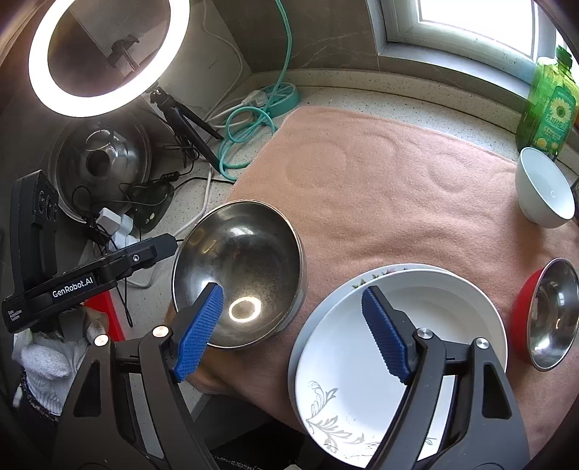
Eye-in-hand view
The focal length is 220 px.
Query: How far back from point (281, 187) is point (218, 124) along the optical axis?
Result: Point (218, 124) is 117 millimeters farther back.
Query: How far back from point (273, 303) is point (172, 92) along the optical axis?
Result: Point (172, 92) is 151 millimeters farther back.
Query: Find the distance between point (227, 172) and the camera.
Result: I'd estimate 403 millimeters.
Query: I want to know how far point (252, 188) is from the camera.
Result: Looks like 313 millimeters.
